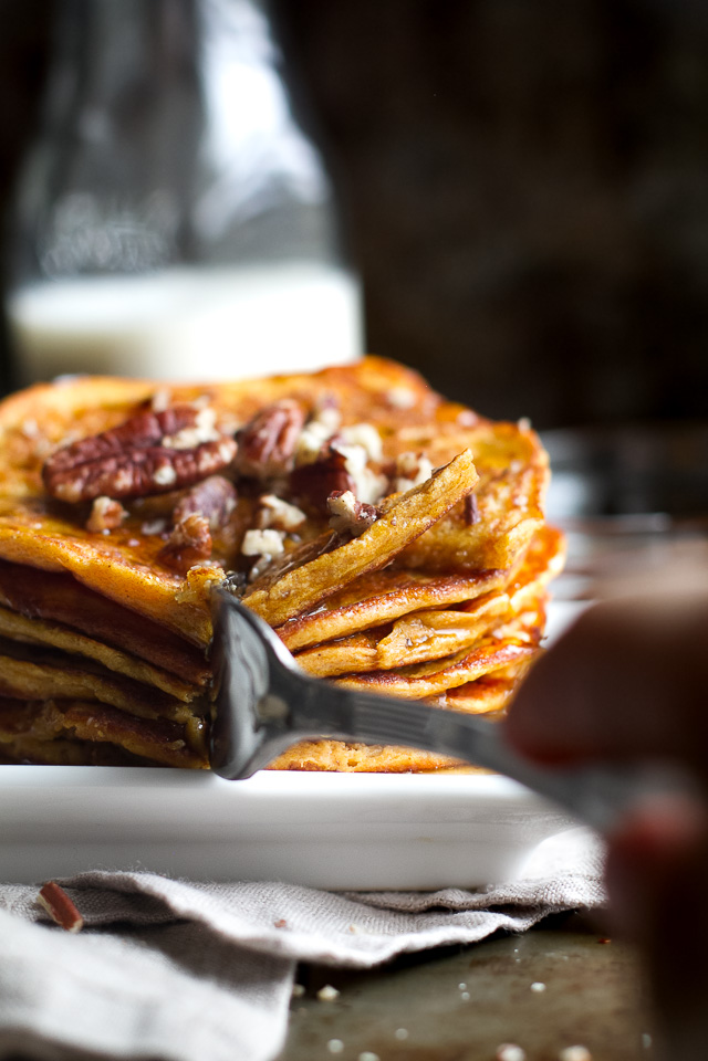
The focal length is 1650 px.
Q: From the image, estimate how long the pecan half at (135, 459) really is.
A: About 3.8 centimeters
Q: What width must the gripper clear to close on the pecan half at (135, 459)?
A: About 1.6 centimeters
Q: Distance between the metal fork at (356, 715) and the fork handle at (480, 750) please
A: About 2.4 centimeters
